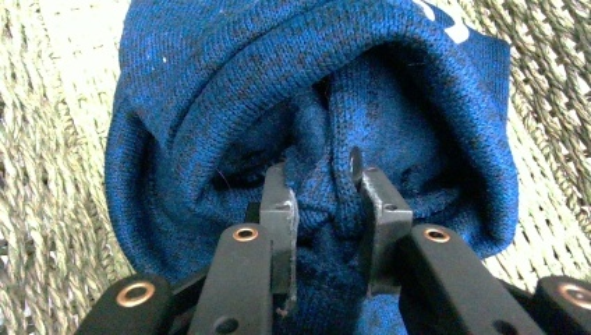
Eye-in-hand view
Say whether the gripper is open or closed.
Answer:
The gripper is partly open, with a gap between its fingers.
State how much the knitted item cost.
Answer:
Can't tell from the photo.
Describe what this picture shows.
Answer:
A dark robotic gripper reaches over a crumpled blue knitted item lying on a pale woven surface.
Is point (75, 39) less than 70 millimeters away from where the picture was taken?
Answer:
no
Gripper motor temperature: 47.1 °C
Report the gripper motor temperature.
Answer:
The gripper motor temperature is 47.1 °C.
